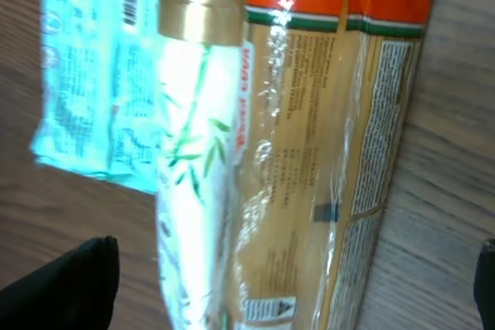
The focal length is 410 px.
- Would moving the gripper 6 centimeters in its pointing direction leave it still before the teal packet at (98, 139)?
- Yes.
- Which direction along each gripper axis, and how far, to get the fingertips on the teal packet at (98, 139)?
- Go 10.9 centimeters left, 3.6 centimeters down and 12.5 centimeters forward.
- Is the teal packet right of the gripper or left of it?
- I'd say left.
